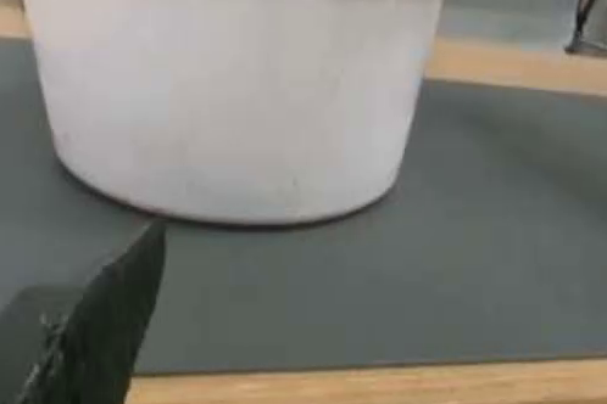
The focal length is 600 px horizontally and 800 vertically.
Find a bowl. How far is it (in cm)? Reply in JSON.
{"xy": [232, 80], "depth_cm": 26.2}
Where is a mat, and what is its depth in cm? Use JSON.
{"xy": [493, 231], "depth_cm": 34.8}
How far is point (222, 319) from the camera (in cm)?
24.3
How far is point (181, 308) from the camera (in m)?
0.24
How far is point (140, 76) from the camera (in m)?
0.26
